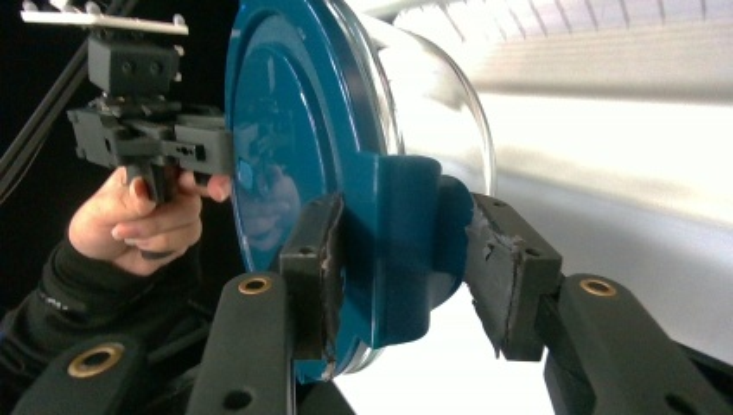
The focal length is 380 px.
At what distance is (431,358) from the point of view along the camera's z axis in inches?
12.09

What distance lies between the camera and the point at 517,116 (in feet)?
1.143

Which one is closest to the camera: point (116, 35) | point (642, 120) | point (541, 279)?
point (541, 279)

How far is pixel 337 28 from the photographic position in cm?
9.6

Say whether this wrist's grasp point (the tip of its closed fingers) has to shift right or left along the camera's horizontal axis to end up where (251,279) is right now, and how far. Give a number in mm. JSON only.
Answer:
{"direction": "left", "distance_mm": 30}

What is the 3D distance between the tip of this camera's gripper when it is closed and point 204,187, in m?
0.197

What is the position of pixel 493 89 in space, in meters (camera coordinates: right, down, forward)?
(0.132, -0.122, 0.387)

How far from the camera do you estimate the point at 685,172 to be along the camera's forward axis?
23.5 cm

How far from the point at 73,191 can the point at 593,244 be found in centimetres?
120.4

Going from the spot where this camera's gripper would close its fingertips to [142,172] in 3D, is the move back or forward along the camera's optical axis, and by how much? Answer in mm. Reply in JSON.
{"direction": "forward", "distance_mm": 121}

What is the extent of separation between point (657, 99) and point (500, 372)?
0.742ft

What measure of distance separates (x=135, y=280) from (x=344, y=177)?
11.50 inches

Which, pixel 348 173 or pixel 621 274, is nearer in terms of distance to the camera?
pixel 348 173

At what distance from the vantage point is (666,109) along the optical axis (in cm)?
26.0

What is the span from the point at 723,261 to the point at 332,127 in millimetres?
247

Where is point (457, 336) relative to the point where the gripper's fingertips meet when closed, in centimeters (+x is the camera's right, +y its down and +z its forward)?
(6.5, 9.7, 18.9)

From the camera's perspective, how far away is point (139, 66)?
23.9 cm

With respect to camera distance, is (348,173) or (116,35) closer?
(348,173)

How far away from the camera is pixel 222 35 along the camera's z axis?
1068mm

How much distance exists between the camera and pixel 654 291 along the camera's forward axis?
0.749 feet

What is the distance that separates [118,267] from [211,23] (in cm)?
96.4

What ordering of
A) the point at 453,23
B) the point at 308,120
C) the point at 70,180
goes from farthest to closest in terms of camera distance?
the point at 70,180
the point at 453,23
the point at 308,120

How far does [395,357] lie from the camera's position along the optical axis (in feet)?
1.083

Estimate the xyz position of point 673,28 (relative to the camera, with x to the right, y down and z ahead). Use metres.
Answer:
(0.235, -0.137, 0.286)

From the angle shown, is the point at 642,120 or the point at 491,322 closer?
the point at 491,322

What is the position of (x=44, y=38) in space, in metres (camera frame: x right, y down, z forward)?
(-0.777, -0.406, 0.902)

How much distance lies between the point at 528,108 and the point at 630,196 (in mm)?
130
